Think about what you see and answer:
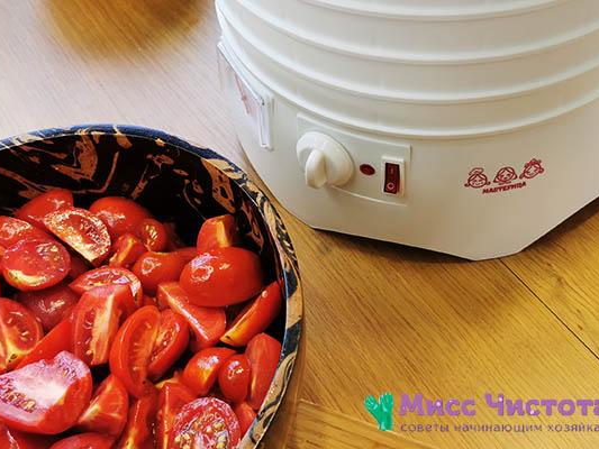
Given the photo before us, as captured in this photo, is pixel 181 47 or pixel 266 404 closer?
pixel 266 404

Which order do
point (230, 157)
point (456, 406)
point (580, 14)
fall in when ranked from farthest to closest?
point (230, 157), point (456, 406), point (580, 14)

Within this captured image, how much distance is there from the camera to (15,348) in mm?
431

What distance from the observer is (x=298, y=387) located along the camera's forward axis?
399 millimetres

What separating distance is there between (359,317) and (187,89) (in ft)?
0.98

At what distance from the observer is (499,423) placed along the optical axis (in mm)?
511

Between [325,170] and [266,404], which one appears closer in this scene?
[266,404]

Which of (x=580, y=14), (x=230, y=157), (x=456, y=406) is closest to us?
(x=580, y=14)

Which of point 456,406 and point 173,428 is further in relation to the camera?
point 456,406

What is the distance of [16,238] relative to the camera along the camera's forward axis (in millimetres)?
479

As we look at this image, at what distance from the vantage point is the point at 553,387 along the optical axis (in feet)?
1.72

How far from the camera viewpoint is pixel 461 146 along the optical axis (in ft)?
1.59

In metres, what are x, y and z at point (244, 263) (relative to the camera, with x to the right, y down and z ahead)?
(-0.03, 0.02, 0.45)

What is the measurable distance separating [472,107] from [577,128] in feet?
0.29

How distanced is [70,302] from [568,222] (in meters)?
0.39

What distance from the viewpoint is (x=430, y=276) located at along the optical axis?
585 mm

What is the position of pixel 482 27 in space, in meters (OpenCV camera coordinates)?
(0.10, -0.11, 0.42)

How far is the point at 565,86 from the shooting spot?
47cm

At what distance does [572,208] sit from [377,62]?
23cm

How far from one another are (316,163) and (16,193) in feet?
0.66

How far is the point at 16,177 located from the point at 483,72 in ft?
0.99

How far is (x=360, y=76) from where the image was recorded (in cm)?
46

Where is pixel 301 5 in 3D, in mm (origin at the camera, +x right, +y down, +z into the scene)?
(1, -129, 446)
